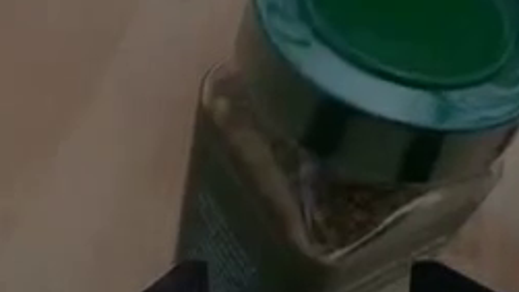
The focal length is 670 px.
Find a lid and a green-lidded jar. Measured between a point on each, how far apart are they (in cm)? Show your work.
Lid: pixel (404, 21), depth ≈ 8.8 cm
Green-lidded jar: pixel (367, 104), depth ≈ 8.1 cm
Difference in the image plane ≈ 1.3 cm
Depth difference = 8.8 − 8.1 = 0.7 cm
Straight-line distance = √(difference in the image plane² + depth difference²) = √(1.3² + 0.7²) = 1.5 cm
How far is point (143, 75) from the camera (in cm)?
21.5
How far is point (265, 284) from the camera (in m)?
0.113
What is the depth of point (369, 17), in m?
0.088
